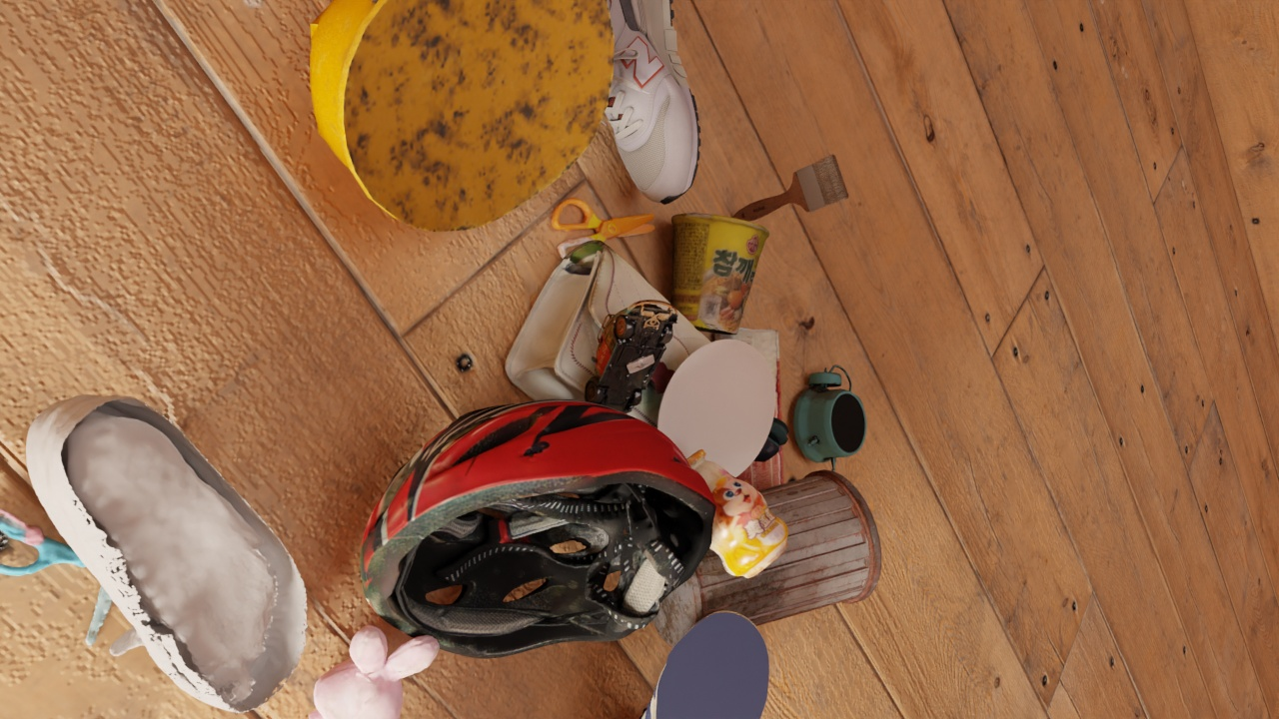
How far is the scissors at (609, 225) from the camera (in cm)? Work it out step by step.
Edges: (558, 252), (653, 216)
Actual size parallel to the image plane ≈ 9.6 cm
Apparent size = sqrt((653 - 558)^2 + (252 - 216)^2) = 102 px
Focal length ≈ 920 px
Depth = focal length * actual size / apparent size = 920 * 9.6 / 102 = 86.6 cm
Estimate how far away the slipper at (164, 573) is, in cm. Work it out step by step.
Edges: (34, 419), (279, 686)
Actual size parallel to the image plane ≈ 22.3 cm
Apparent size = sqrt((279 - 34)^2 + (686 - 419)^2) = 362 px
Depth = focal length * actual size / apparent size = 920 * 22.3 / 362 = 56.7 cm
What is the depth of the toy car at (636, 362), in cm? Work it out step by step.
Edges: (647, 300), (615, 409)
Actual size parallel to the image plane ≈ 9.0 cm
Apparent size = sqrt((647 - 615)^2 + (409 - 300)^2) = 114 px
Depth = focal length * actual size / apparent size = 920 * 9.0 / 114 = 72.6 cm
